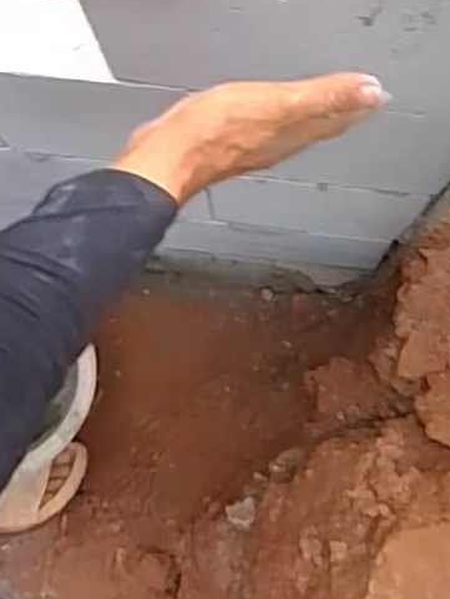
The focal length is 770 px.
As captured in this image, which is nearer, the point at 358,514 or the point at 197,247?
the point at 358,514

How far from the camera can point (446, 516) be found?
715 millimetres

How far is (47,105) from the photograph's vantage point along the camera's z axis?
0.657 metres

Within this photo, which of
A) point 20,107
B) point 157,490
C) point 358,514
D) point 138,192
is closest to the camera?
point 138,192

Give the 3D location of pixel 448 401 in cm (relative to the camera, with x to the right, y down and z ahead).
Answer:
(23.4, 10.6, 81.3)

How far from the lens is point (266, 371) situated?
1174 mm

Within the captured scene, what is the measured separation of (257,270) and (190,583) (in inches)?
17.93

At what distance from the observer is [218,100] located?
41.7 centimetres

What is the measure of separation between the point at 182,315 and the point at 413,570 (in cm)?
64.2

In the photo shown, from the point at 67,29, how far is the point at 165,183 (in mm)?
270

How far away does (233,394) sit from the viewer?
1.146 m

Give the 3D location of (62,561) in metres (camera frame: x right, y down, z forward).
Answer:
(-0.234, 0.377, 1.157)

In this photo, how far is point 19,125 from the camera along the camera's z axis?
2.411ft

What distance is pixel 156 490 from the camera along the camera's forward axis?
1108 mm

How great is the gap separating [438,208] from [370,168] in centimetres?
9.1

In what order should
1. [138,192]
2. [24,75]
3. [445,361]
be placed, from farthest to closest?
[445,361] > [24,75] > [138,192]

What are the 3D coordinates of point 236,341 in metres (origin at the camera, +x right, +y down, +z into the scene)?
(0.018, 0.065, 1.218)

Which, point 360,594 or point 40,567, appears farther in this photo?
point 40,567

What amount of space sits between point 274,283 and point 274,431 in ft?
0.848

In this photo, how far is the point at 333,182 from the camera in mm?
777

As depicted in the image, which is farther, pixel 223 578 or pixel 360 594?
pixel 223 578

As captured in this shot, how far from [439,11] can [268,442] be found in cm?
70.2

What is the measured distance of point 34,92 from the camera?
63.5 cm
